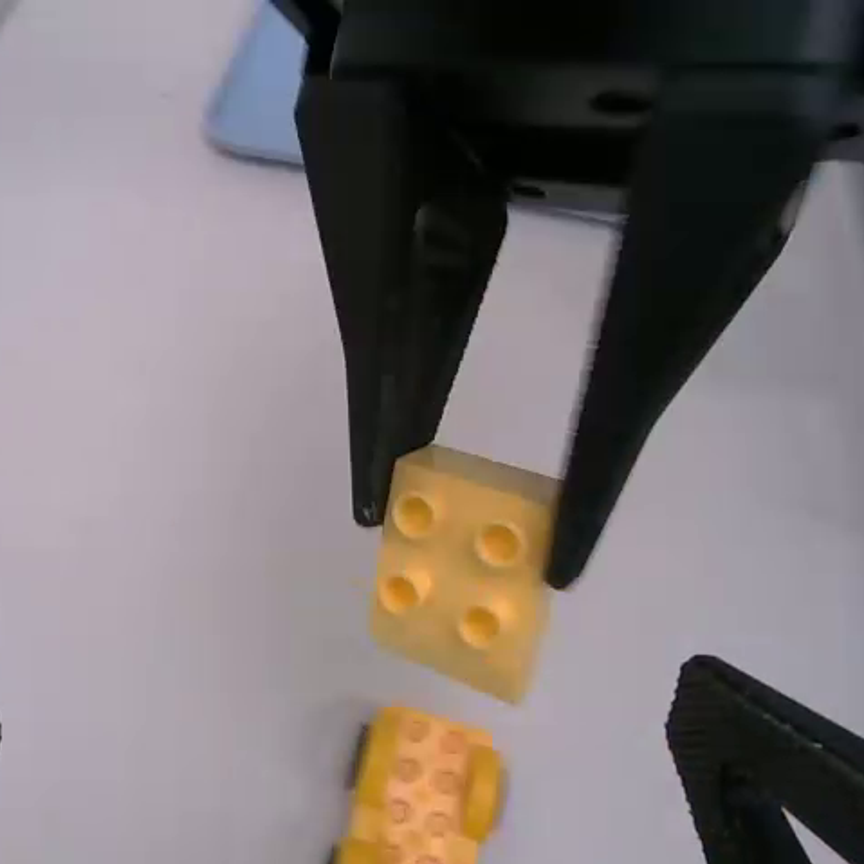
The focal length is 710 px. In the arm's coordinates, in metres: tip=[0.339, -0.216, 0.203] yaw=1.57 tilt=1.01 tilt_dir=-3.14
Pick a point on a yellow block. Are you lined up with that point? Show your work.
Yellow block: pixel (466, 569)
Spot straight below the gripper: (341, 818)
Gap right in the image: about 0.022 m
Gap up in the image: about 0.026 m
Image right, in the arm's axes = (cos(yaw), sin(yaw)) = (cos(1.57), sin(1.57)) = (0.001, 1.000)
Image up, in the arm's axes = (-sin(yaw), cos(yaw)) = (-1.000, 0.001)
Move = gap right * image right + gap up * image up = 0.022 * (0.001, 1.000) + 0.026 * (-1.000, 0.001) = (-0.026, 0.022) m
New position = tip + move = (0.339, -0.216) + (-0.026, 0.022) = (0.313, -0.194) m
Distance to move = sqrt((-0.026)^2 + 0.022^2) = 0.034 m
Lined up (within 0.02 m)? 0.034 >= 0.02, so no
